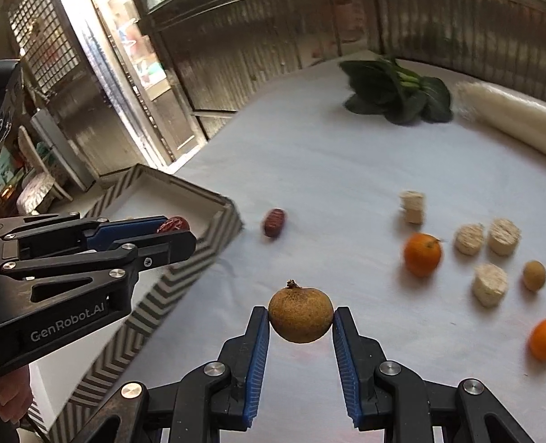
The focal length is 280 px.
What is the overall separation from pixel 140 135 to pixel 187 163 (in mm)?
1694

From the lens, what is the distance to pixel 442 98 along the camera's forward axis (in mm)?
311

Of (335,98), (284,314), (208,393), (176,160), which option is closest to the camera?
(208,393)

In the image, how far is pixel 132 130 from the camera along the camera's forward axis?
171.8 centimetres

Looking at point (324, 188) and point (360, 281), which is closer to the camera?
point (360, 281)

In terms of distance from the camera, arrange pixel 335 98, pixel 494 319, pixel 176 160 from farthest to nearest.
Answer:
pixel 176 160 → pixel 335 98 → pixel 494 319

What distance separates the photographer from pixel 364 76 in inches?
13.82

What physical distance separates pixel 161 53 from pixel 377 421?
4.148 feet

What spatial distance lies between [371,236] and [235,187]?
169 millimetres

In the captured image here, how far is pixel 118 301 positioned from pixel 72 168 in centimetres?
288.5

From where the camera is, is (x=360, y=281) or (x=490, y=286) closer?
(x=490, y=286)

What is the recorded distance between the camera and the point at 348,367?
76mm

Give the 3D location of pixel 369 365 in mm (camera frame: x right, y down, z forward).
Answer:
(29, 43, 72)

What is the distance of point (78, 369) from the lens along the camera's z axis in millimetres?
215

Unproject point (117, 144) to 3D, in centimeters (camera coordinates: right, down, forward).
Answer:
(-119.1, -60.5, 182.9)

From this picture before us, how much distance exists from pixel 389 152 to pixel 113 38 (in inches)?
76.23

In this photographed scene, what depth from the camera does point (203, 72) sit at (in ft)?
2.98

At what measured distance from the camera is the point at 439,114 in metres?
0.31

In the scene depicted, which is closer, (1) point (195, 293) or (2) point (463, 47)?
(1) point (195, 293)

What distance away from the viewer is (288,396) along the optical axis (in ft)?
0.54

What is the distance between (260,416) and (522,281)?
23.3cm

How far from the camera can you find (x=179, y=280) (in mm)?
233

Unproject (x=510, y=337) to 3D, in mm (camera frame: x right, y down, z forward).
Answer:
(173, 82, 135)
